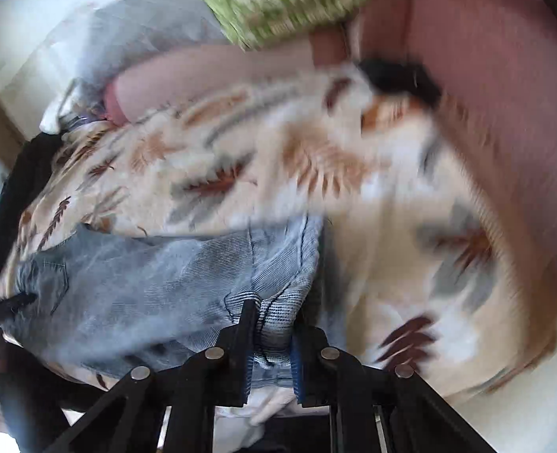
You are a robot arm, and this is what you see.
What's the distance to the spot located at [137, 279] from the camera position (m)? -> about 0.25 metres
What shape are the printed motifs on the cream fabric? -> Leaf-shaped
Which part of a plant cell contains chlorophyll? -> The chloroplast
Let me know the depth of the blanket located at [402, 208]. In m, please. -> about 0.26 metres
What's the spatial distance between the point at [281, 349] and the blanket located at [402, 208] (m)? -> about 0.23 metres
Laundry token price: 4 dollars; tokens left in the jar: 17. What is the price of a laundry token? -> 4 dollars
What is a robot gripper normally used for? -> It is normally used for grasping and holding objects.
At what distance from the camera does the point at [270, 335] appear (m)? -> about 0.10 metres
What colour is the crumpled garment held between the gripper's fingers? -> The crumpled garment is greyish blue.
